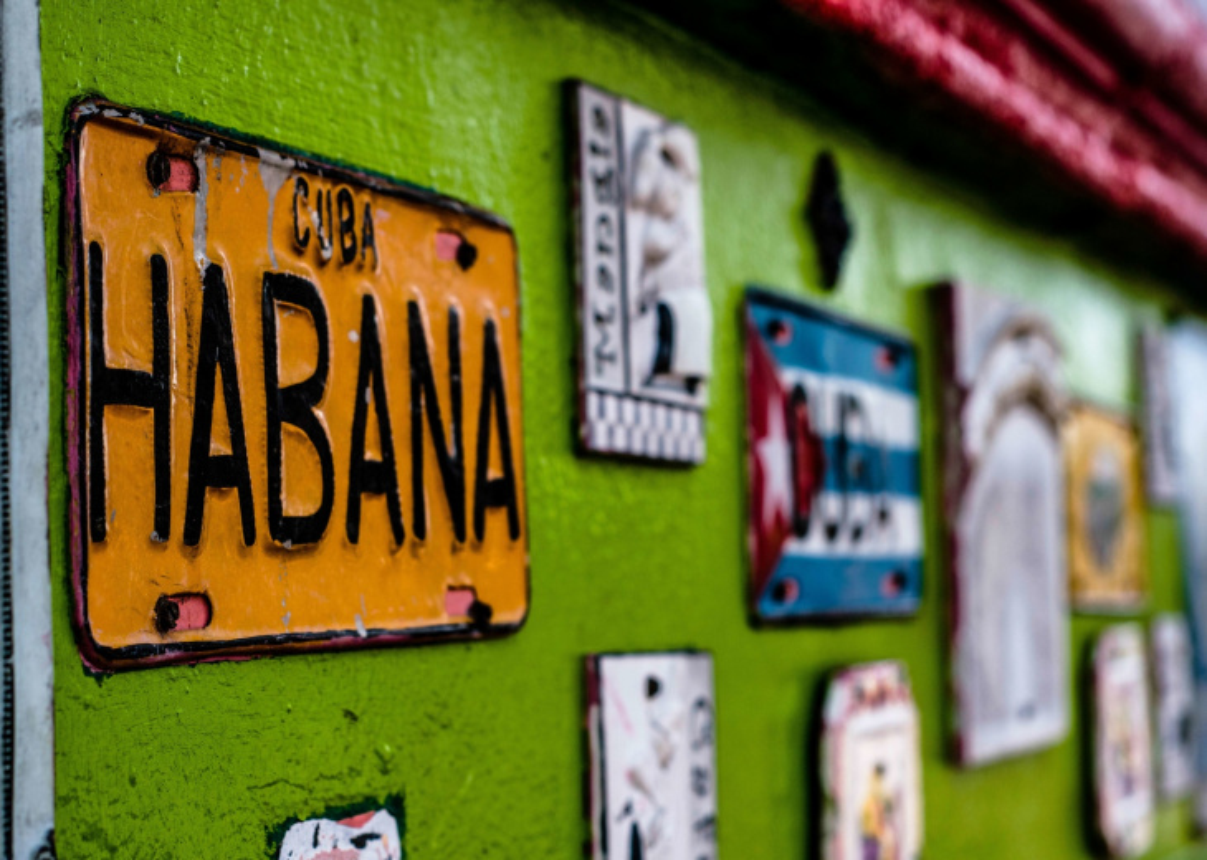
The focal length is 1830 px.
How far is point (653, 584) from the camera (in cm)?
71.0
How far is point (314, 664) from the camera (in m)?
0.58
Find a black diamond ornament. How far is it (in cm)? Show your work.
Pixel: (829, 219)
Edges: (824, 152), (832, 288)
Span in the image = √((832 - 824)² + (288 - 152)²) = 136 px
Physical span ≈ 6.2 cm
Distance from the camera = focal length · physical span / span in the image = 1830 · 6.2 / 136 = 83.4 cm
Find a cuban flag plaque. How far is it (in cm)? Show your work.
Pixel: (829, 465)
Edges: (812, 306), (845, 614)
Span in the image = √((845 - 812)² + (614 - 306)²) = 310 px
Physical span ≈ 13.6 cm
Distance from the camera = focal length · physical span / span in the image = 1830 · 13.6 / 310 = 80.3 cm
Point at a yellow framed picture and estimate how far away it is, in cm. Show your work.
Pixel: (1105, 511)
Edges: (1097, 407), (1110, 611)
Span in the image = √((1110 - 1097)² + (611 - 407)²) = 204 px
Physical span ≈ 12.2 cm
Distance from the camera = focal length · physical span / span in the image = 1830 · 12.2 / 204 = 109.4 cm
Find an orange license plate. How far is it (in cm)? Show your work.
Pixel: (285, 404)
Edges: (171, 121), (379, 642)
Span in the image = √((379 - 171)² + (642 - 121)²) = 561 px
Physical span ≈ 17.7 cm
Distance from the camera = focal length · physical span / span in the image = 1830 · 17.7 / 561 = 57.7 cm
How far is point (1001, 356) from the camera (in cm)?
95.7
